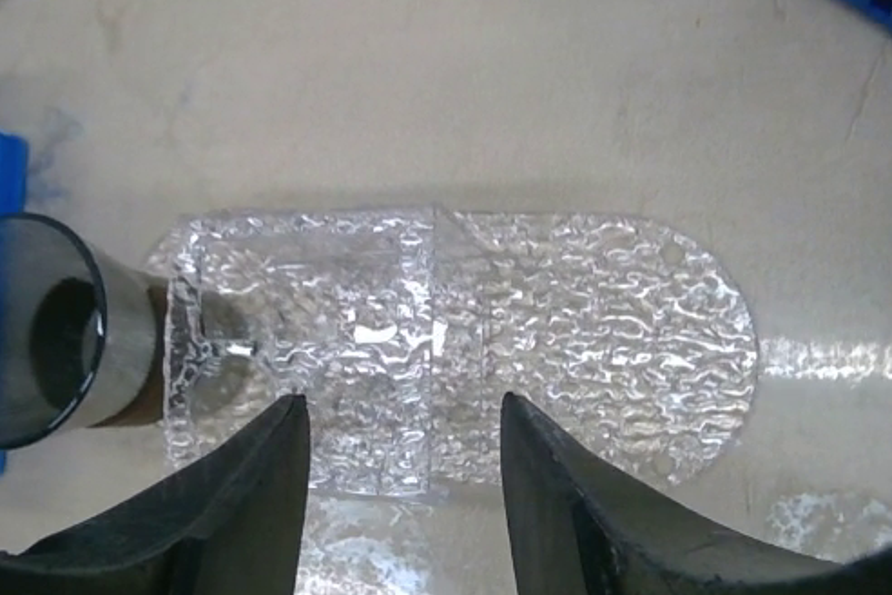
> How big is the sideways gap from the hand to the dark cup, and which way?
Left: 15.5 cm.
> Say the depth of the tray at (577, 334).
29.7 cm.
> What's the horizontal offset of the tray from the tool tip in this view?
Right: 7.1 cm.
